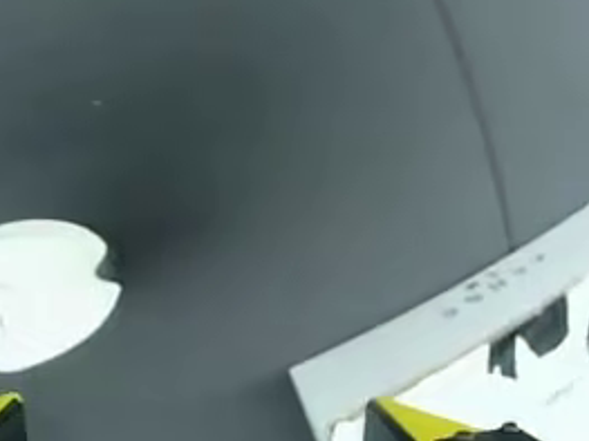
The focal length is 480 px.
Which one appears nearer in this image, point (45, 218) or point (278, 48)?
point (45, 218)

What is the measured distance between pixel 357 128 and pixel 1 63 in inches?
11.66

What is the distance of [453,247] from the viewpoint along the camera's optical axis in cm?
40.7

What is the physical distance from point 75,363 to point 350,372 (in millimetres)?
217

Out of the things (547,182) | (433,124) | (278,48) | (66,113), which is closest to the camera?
(66,113)

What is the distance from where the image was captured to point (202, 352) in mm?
362

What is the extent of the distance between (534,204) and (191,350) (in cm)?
34.8

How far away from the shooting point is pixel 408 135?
0.391m

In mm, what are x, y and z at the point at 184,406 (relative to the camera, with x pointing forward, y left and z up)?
(361, 86, -154)

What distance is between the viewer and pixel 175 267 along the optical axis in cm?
35.4

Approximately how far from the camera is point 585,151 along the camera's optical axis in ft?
1.451

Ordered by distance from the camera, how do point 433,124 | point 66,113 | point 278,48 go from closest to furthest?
1. point 66,113
2. point 278,48
3. point 433,124

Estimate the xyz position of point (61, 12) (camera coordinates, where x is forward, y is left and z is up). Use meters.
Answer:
(0.322, 0.180, 0.172)

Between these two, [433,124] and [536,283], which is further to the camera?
[433,124]

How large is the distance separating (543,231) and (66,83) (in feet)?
1.496

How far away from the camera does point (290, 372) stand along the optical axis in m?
0.375

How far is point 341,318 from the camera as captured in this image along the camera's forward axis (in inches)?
15.19

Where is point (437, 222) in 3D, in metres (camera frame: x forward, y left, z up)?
(0.402, -0.126, -0.002)

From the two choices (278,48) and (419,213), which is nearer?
(278,48)

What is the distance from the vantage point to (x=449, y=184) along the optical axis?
40.3 centimetres

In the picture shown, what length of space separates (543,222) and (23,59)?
1.626 ft

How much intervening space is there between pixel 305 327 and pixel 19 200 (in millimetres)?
252

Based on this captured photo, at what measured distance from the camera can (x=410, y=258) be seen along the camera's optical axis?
1.304 feet
